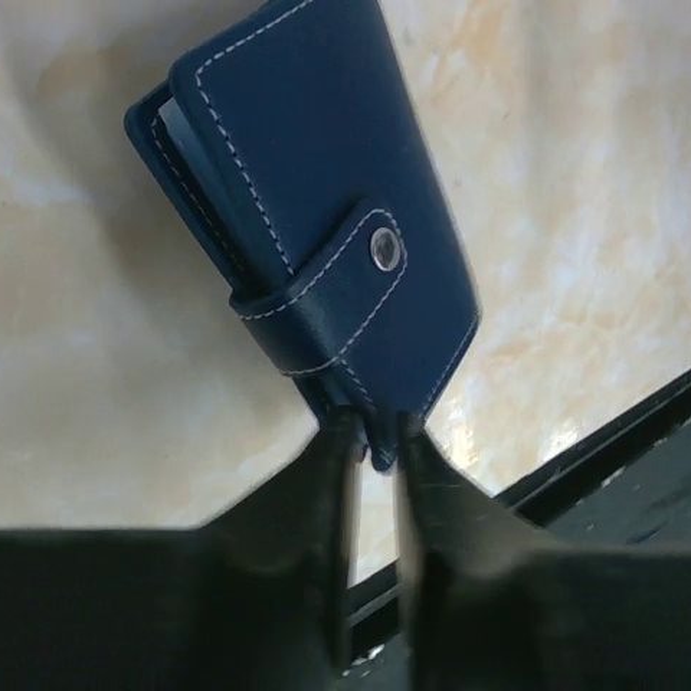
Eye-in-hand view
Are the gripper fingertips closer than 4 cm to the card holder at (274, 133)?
no

